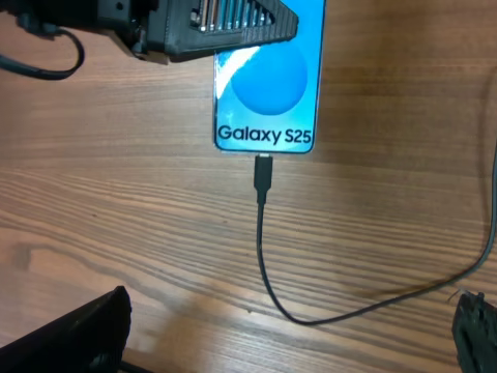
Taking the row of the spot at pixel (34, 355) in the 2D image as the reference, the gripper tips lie above it.
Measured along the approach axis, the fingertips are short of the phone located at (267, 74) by 15 centimeters.
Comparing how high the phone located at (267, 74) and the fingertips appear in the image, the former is higher.
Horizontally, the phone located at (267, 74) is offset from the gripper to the left.
